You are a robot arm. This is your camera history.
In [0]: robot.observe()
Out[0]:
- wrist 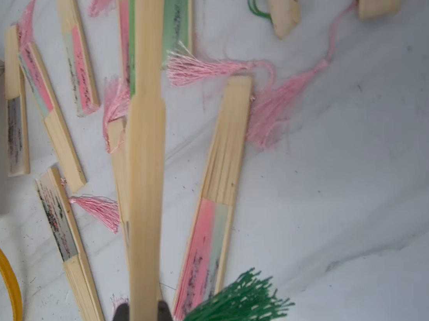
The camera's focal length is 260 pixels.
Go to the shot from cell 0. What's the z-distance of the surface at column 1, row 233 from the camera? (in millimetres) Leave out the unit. 309
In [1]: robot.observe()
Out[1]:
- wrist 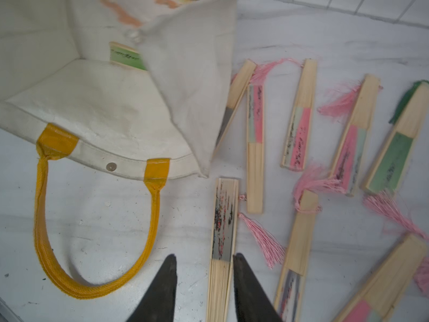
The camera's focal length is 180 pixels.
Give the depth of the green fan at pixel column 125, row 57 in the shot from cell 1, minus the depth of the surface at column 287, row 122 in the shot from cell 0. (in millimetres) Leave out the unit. 80
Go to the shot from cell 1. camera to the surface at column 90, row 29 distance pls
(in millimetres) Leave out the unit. 290
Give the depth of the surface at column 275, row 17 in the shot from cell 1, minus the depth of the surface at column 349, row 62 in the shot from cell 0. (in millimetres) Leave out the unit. 178
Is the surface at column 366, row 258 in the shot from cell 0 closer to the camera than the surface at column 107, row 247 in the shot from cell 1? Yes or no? Yes
